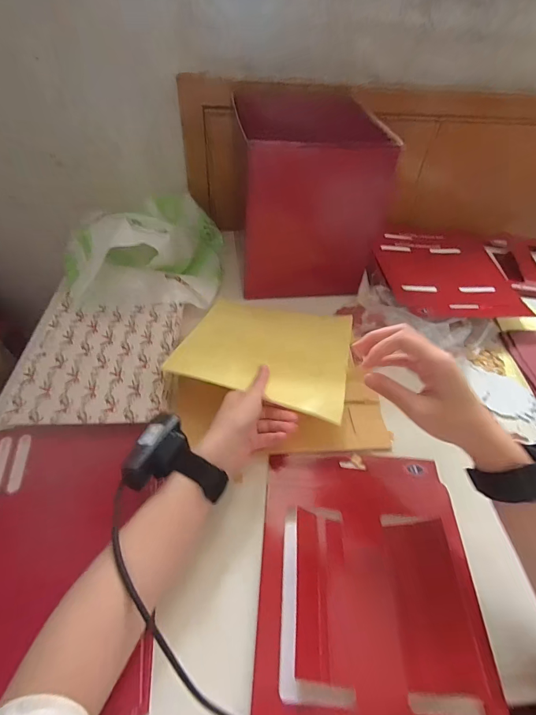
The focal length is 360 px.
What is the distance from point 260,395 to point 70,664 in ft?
0.822

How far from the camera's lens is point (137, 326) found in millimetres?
512

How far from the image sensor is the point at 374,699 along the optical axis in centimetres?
27.2

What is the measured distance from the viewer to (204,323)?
0.515m

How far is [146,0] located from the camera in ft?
1.709

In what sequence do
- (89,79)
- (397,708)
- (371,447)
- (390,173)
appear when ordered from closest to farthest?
1. (397,708)
2. (371,447)
3. (390,173)
4. (89,79)

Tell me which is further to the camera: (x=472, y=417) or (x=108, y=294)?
(x=108, y=294)

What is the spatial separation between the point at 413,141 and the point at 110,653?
3.289 feet

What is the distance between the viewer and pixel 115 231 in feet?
1.650

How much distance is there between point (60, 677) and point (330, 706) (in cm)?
19.1

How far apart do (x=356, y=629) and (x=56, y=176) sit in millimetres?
807

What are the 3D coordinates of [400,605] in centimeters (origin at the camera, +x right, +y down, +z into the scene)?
(11.4, 21.4, 31.1)

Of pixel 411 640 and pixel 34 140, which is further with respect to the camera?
pixel 34 140

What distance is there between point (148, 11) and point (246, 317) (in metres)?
0.471

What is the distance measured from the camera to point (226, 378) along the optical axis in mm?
457

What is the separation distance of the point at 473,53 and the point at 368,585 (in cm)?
84.2

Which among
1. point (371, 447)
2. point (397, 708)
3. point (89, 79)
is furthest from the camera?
point (89, 79)

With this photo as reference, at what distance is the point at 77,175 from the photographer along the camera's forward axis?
2.128 ft

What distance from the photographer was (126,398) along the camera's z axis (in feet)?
1.403

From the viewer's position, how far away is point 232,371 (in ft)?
1.540

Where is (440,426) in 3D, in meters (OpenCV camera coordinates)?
(0.139, 0.056, 0.290)

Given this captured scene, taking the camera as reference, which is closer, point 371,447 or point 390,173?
point 371,447

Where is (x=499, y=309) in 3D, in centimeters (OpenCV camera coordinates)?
(35.8, -7.4, 55.6)
